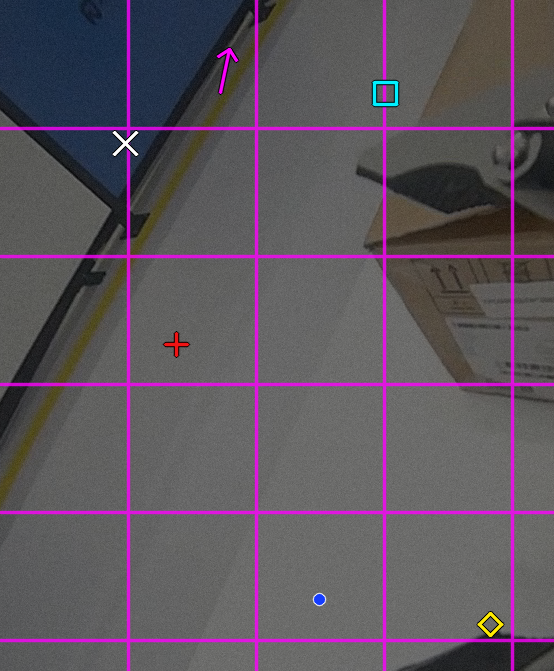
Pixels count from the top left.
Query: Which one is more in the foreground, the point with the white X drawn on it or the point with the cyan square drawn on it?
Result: the point with the cyan square drawn on it
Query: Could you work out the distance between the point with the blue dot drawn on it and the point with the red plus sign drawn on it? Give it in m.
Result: 1.55 m
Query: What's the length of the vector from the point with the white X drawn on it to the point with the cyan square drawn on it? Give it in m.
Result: 1.23 m
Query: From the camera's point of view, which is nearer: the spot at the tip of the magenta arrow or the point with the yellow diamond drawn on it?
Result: the point with the yellow diamond drawn on it
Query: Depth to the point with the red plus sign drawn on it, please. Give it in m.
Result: 1.86 m
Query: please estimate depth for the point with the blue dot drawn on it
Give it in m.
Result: 0.36 m
